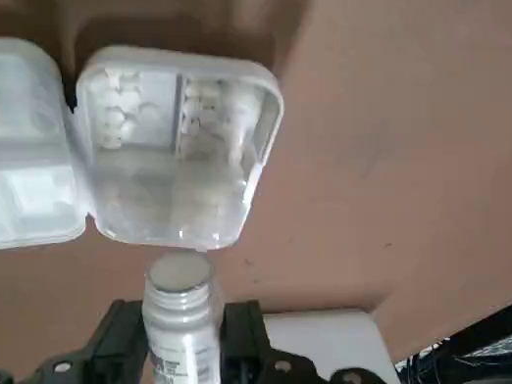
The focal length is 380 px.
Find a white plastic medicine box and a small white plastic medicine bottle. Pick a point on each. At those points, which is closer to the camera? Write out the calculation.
White plastic medicine box: pixel (162, 147), depth ≈ 16.0 cm
Small white plastic medicine bottle: pixel (181, 308), depth ≈ 12.0 cm
Depths: 12.0 < 16.0
Closer: small white plastic medicine bottle
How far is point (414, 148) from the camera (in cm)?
19.6
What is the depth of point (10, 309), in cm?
30.1
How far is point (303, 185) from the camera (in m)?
0.212
